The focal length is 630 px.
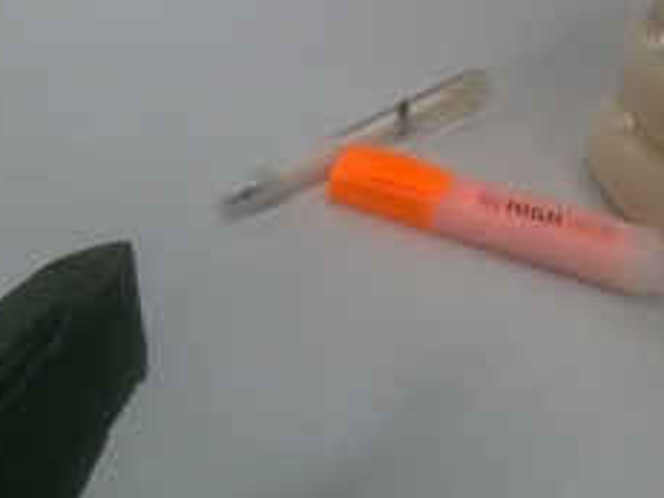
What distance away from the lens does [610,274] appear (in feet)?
0.658

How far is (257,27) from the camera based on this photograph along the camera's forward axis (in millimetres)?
318

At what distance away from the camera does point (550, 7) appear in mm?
358

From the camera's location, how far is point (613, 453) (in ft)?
0.551

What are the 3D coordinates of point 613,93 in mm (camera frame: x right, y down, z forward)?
(109, -60, 235)

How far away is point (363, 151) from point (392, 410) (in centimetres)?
9.8

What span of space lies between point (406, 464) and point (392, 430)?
1.0cm

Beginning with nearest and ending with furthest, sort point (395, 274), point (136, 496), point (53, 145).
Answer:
1. point (136, 496)
2. point (395, 274)
3. point (53, 145)

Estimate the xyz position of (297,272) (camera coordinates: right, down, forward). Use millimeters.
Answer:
(-11, 7, 207)

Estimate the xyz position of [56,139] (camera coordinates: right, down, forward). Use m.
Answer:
(-0.108, -0.043, 0.248)

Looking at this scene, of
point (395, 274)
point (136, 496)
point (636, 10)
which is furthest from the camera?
point (636, 10)

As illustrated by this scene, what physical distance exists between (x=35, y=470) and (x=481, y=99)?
0.250 meters

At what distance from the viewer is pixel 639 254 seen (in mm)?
198

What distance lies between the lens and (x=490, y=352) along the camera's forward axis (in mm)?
189

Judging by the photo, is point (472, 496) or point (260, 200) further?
point (260, 200)

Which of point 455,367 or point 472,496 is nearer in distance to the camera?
point 472,496

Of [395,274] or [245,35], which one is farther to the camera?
[245,35]

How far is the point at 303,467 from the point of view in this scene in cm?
16.3

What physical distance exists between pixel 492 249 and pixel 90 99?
0.179m

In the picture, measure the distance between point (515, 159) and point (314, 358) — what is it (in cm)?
12.7

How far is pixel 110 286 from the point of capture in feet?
0.269

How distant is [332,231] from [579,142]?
0.404 ft

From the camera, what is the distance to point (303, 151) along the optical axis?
0.236 metres
